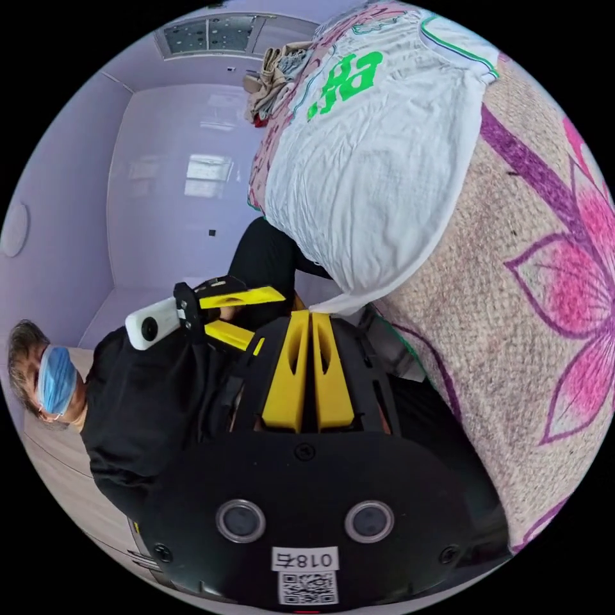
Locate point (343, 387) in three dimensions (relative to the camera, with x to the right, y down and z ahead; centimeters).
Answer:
(1.4, 3.0, 7.0)

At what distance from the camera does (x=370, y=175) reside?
124 mm

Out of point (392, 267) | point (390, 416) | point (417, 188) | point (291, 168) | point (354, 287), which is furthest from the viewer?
point (291, 168)

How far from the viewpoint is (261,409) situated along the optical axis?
0.061m

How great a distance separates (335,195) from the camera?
0.571 feet

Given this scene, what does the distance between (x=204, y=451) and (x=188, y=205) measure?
3123mm

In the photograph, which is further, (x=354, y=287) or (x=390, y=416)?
(x=354, y=287)

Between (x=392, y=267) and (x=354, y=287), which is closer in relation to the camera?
(x=392, y=267)

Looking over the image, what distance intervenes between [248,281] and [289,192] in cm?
25.5

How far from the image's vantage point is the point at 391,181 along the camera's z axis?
0.107 metres

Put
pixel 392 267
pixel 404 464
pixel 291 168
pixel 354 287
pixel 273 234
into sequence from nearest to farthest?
pixel 404 464 → pixel 392 267 → pixel 354 287 → pixel 291 168 → pixel 273 234

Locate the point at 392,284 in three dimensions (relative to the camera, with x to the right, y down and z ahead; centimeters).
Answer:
(6.5, -2.4, 13.2)

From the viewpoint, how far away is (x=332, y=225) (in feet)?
0.640

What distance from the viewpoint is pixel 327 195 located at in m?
0.187

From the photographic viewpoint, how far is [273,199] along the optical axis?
39.5 centimetres

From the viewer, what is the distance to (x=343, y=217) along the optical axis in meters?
0.172

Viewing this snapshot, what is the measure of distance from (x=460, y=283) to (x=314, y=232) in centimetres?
21.4

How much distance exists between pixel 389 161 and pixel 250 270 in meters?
0.434

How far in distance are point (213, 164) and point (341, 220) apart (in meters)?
2.910

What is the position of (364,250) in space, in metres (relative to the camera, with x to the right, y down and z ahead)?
(0.051, -0.060, 0.159)

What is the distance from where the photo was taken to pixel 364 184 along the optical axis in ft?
0.434

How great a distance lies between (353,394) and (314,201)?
0.243m

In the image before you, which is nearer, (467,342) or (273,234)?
(467,342)
